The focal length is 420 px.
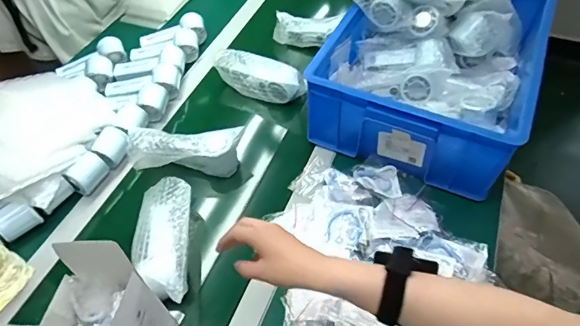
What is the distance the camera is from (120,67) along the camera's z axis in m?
0.916

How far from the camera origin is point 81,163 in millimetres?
720

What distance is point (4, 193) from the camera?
63.3 cm

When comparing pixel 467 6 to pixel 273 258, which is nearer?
pixel 273 258

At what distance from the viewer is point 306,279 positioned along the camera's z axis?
1.389ft

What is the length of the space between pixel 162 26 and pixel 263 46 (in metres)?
0.267

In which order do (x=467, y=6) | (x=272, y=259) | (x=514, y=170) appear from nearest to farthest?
(x=272, y=259)
(x=467, y=6)
(x=514, y=170)

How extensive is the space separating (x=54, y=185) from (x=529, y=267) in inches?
40.07

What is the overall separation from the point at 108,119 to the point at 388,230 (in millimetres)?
546

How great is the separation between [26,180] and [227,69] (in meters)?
0.421

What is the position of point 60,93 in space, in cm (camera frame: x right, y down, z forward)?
(-44.6, -13.4, 81.0)

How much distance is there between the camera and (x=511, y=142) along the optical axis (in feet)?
1.895

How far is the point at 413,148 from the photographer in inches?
27.59

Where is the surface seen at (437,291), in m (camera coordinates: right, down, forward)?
(0.142, 0.124, 0.402)

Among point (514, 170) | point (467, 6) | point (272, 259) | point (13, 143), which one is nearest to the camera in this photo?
point (272, 259)

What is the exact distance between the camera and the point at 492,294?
1.267 feet

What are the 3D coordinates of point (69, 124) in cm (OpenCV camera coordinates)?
(-40.2, -7.1, 76.1)

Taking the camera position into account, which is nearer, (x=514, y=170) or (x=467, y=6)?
(x=467, y=6)

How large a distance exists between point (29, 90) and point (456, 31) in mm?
804

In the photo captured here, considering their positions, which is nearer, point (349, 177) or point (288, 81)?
point (349, 177)

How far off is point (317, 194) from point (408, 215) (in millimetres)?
151

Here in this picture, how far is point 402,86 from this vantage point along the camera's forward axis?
2.429 feet

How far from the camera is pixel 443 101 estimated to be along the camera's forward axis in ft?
2.345
